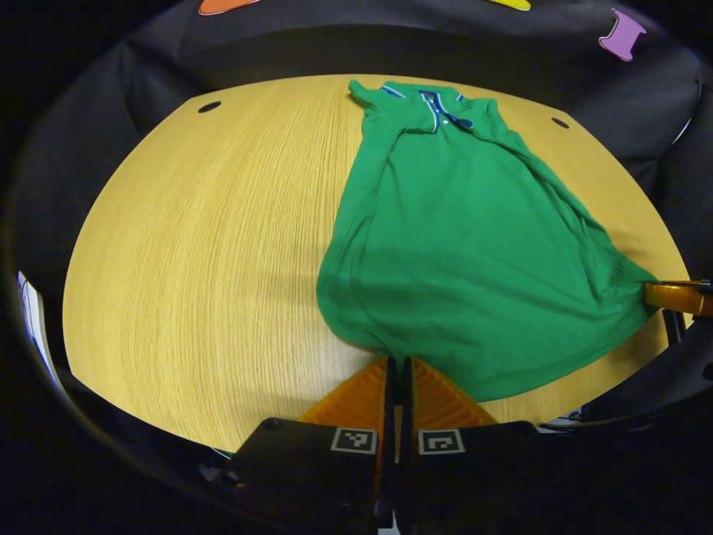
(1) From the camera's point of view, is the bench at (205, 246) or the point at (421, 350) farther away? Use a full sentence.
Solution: Out of the point at (421, 350) and the bench at (205, 246), the one further from the camera is the bench at (205, 246).
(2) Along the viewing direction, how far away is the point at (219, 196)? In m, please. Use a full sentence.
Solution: Along the camera's viewing axis, the point at (219, 196) is 0.209 meters out.
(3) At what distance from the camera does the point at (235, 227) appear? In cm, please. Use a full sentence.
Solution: The camera sees the point at (235, 227) at a depth of 19.3 centimeters.
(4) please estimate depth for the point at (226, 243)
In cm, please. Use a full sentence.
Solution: The distance from the camera to the point at (226, 243) is 18.8 centimeters.
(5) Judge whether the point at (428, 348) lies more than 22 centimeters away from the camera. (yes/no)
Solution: no
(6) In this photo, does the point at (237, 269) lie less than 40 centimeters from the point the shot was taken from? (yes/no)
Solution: yes
